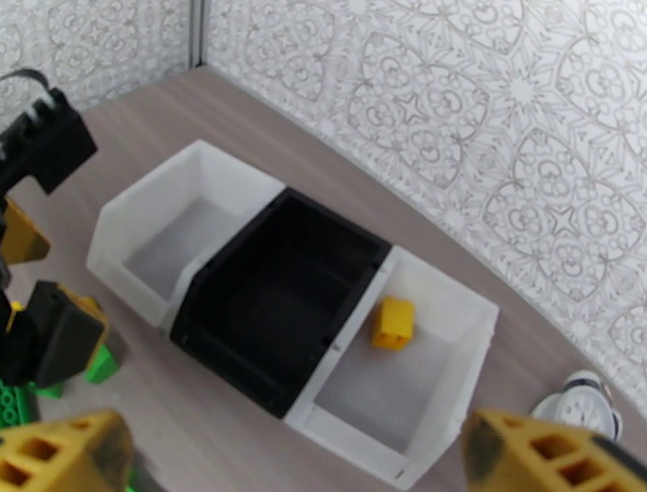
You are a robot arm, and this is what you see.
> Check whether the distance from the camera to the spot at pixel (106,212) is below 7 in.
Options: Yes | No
No
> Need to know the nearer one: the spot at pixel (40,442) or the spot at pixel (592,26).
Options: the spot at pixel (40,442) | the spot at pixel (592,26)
the spot at pixel (40,442)
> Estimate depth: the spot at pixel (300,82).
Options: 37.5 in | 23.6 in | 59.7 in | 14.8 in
23.6 in
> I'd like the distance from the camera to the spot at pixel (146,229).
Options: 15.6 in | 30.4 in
15.6 in
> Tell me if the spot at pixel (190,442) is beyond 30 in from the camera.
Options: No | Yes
No
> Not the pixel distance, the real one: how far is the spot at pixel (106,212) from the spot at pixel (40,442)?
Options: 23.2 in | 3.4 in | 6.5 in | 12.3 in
12.3 in
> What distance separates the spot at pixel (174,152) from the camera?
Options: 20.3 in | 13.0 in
20.3 in
